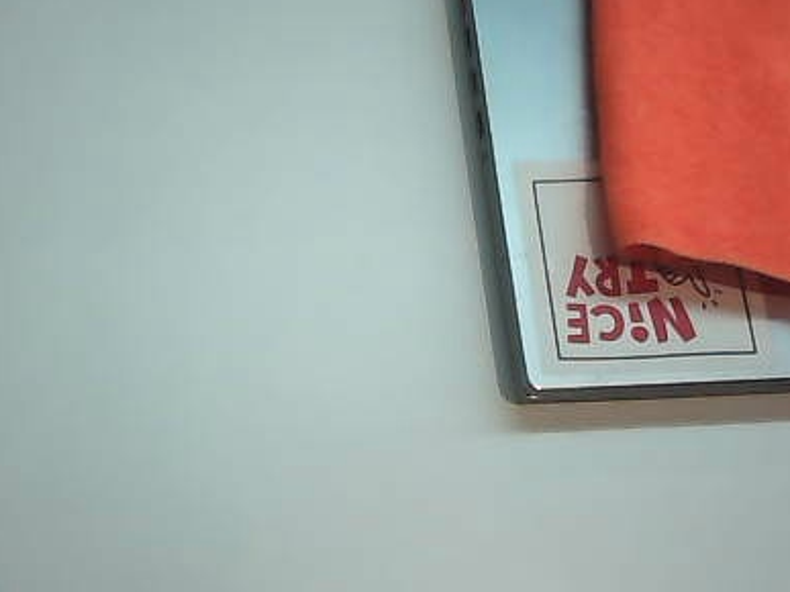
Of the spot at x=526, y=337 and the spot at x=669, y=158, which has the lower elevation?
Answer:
the spot at x=526, y=337
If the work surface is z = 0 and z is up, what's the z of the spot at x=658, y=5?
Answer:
about 4.0 cm
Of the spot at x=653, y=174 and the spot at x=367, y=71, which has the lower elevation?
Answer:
the spot at x=367, y=71
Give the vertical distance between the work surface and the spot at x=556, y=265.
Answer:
about 2.0 cm
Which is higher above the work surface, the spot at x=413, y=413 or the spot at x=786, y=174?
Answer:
the spot at x=786, y=174
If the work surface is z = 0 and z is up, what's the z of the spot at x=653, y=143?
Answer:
about 4.1 cm
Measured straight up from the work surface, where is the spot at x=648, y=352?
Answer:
about 1.9 cm
